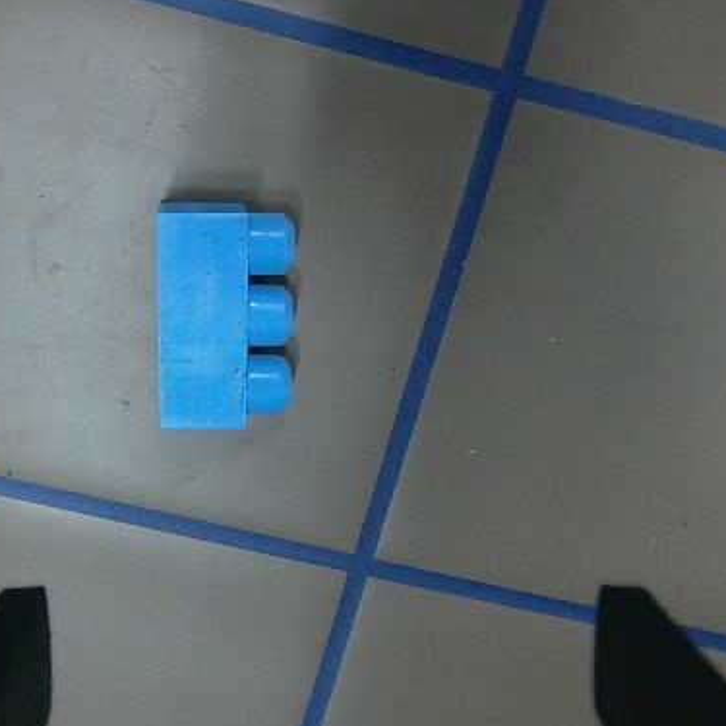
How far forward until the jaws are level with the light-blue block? 211mm
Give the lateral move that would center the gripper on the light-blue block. Left 31mm
